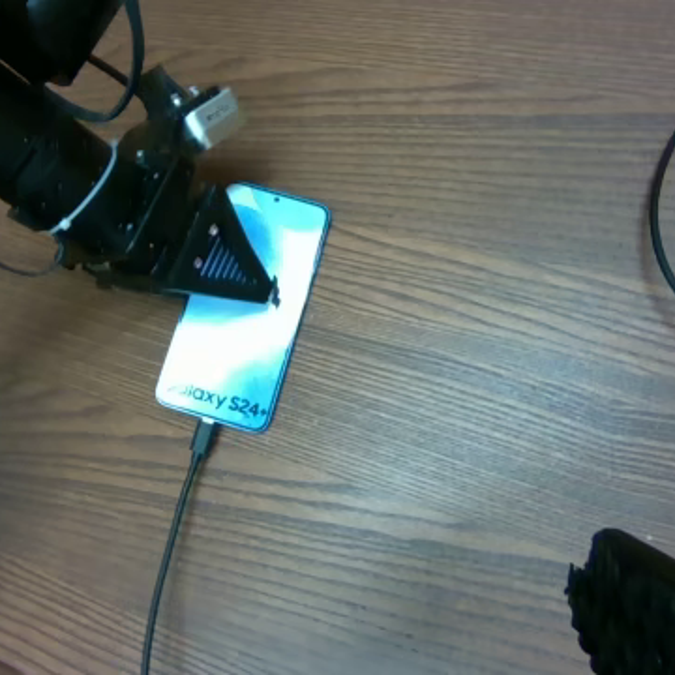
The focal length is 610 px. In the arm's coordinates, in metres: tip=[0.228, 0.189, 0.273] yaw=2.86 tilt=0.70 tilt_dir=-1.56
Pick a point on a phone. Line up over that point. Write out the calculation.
Phone: at (233, 336)
Spot straight below the gripper: (407, 500)
Offset right in the image ≈ -0.110 m
Offset up in the image ≈ 0.104 m
Image right, in the arm's axes = (cos(yaw), sin(yaw)) = (cos(2.86), sin(2.86)) = (-0.961, 0.278)
Image up, in the arm's axes = (-sin(yaw), cos(yaw)) = (-0.278, -0.961)
Move = offset right × image right + offset up × image up = -0.110 × (-0.961, 0.278) + 0.104 × (-0.278, -0.961) = (0.077, -0.131) m
New position = tip + move = (0.228, 0.189) + (0.077, -0.131) = (0.305, 0.058) m
Distance to move = √(0.077² + (-0.131)²) = 0.152 m
Lined up before the move (within 0.02 m)? 0.152 ≥ 0.02, so no
